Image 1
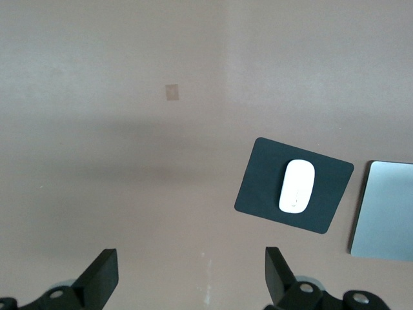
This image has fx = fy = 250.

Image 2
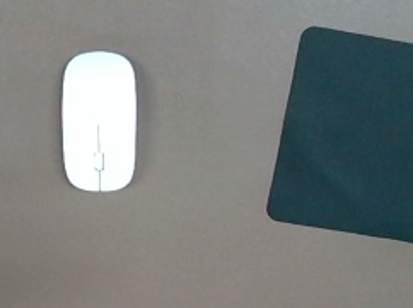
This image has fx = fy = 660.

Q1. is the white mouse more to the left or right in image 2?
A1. left

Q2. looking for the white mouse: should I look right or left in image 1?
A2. right

